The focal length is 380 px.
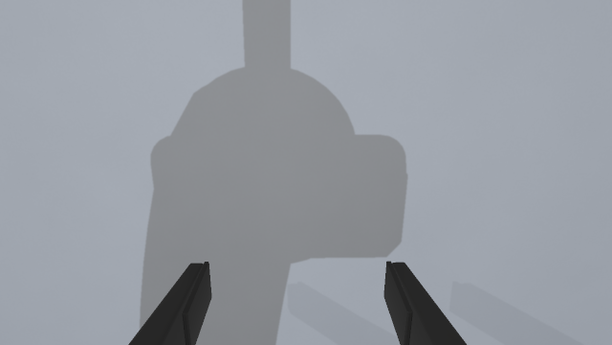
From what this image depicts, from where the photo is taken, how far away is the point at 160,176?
14.2 cm

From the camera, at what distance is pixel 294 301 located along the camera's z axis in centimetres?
16.1

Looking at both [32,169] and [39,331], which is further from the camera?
[39,331]

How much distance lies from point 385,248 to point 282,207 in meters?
0.045

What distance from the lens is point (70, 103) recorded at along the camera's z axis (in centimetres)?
13.2

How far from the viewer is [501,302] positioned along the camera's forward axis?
164 millimetres

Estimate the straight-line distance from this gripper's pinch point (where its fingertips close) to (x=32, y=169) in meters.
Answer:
0.104

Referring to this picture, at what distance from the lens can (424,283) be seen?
0.160m

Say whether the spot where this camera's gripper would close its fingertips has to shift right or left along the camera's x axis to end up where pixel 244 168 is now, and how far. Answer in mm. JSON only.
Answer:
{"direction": "left", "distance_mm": 20}

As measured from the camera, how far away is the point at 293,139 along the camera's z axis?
138mm

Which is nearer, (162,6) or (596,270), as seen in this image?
(162,6)

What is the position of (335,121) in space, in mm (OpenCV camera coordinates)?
(10, -18, 137)

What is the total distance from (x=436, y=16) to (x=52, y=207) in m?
0.154

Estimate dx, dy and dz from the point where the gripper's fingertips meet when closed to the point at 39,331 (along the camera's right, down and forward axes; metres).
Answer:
(-0.110, 0.030, 0.029)

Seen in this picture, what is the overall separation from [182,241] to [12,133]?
0.070 m

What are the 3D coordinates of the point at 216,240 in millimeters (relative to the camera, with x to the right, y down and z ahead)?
(-35, 26, 151)

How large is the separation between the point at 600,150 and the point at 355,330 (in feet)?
0.391

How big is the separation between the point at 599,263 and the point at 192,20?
18.4cm

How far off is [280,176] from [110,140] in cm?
6.2

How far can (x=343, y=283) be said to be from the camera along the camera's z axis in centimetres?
15.9

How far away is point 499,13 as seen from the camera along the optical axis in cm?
12.7

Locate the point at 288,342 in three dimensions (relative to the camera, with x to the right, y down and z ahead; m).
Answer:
(-0.008, 0.074, 0.168)

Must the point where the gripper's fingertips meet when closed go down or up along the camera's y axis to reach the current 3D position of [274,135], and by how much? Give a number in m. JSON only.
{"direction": "up", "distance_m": 0.050}

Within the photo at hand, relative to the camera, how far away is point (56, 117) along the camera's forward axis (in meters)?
0.134
